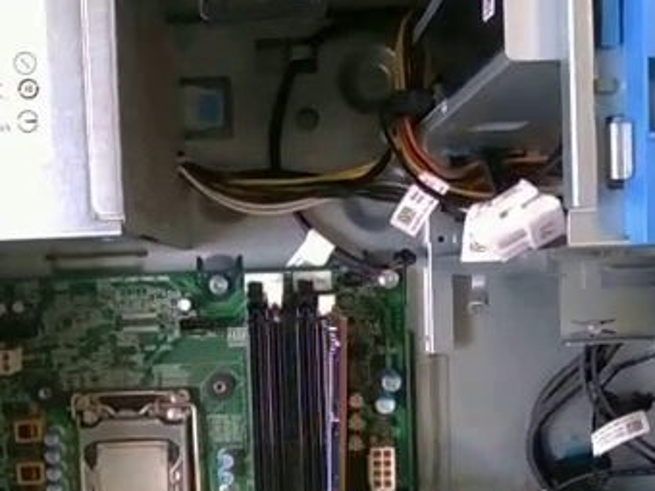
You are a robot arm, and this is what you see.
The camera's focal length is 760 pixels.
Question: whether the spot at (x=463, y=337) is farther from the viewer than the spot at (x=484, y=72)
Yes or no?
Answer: yes

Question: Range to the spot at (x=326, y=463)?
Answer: 31.3 centimetres

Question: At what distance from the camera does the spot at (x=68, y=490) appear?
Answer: 31.3 centimetres

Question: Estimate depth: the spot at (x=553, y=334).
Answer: 35.1 centimetres

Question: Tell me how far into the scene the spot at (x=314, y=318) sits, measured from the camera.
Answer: 31.4 centimetres

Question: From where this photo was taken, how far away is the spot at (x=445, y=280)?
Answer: 33.6 centimetres

